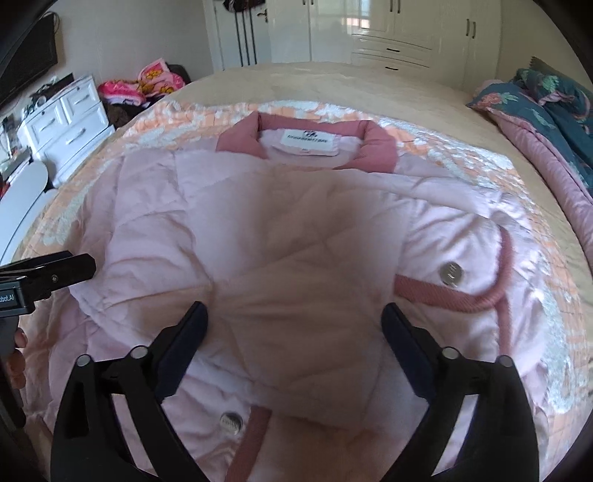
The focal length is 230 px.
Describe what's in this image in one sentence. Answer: A light pink quilted garment with darker pink trim lies folded on a bed, with black gripper fingers in the foreground and white furniture behind.
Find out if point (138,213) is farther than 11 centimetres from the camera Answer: Yes
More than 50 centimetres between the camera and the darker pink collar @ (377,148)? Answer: No
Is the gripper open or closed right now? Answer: Open
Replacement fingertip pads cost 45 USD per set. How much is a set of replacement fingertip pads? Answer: A set costs 45 USD.
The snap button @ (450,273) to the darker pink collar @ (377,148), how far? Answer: Approximately 19.2 centimetres
